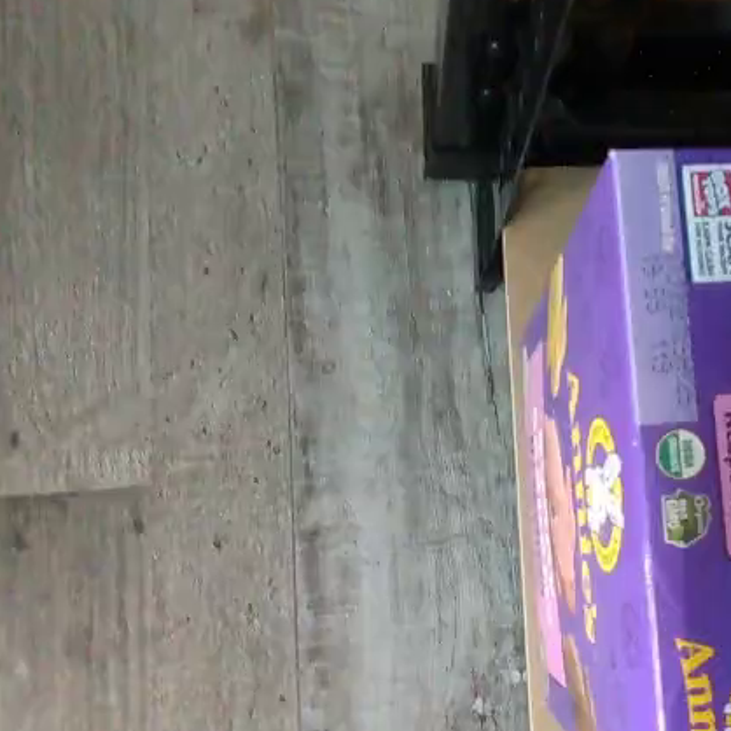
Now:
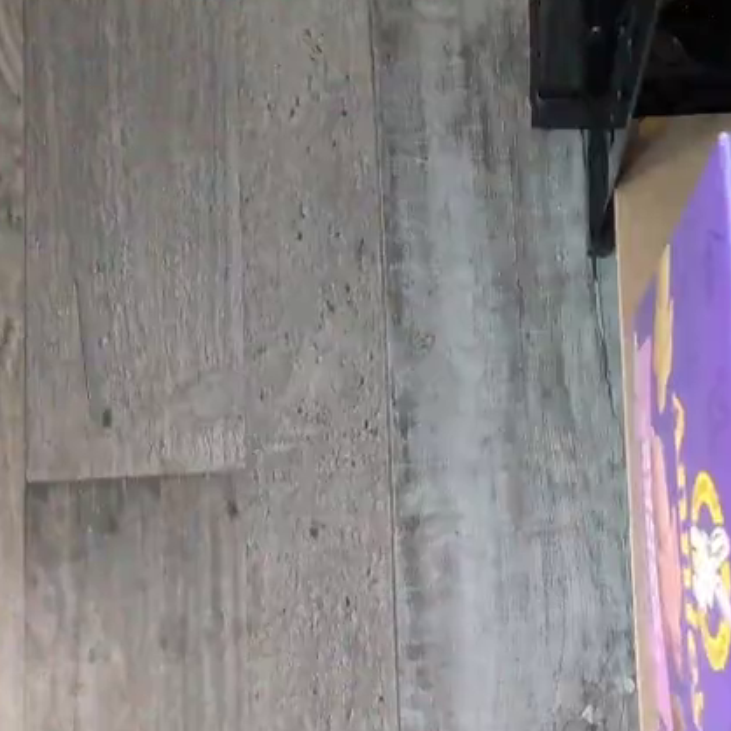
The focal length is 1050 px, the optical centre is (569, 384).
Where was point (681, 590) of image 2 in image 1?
[575, 532]
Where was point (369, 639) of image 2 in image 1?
[271, 643]
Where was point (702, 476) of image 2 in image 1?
[595, 422]
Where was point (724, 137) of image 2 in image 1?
[612, 154]
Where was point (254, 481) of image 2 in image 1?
[159, 498]
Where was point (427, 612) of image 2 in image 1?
[327, 617]
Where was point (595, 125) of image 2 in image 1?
[484, 176]
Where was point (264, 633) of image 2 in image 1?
[169, 641]
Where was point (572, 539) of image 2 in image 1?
[463, 546]
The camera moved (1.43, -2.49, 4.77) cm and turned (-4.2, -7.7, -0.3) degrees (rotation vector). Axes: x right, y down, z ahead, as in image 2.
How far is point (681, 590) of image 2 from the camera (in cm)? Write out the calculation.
Match in image 1: (575, 532)
Lens distortion: small
With the camera's turn undone = (575, 532) rotated by (4.2, 7.7, 0.3) degrees = (716, 456)
Disparity in y = 456 - 590 = -134 px
Pixels from centre = 456 - 384 = 72 px
Depth = (focal length × move down - pixels from centre × move ahead) / disparity = (1050 × (-2.49) - 72 × 4.77) / (-134) = (-2614.5 - 343.44) / (-134) = -2957.94 / (-134) = 22.1 cm
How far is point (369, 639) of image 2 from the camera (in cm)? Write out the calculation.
Match in image 1: (271, 643)
Lens distortion: small
With the camera's turn undone = (271, 643) rotated by (4.2, 7.7, 0.3) degrees = (421, 555)
Disparity in y = 555 - 639 = -84 px
Pixels from centre = 555 - 384 = 171 px
Depth = (focal length × move down - pixels from centre × move ahead) / disparity = (1050 × (-2.49) - 171 × 4.77) / (-84) = (-2614.5 - 815.67) / (-84) = -3430.17 / (-84) = 40.8 cm
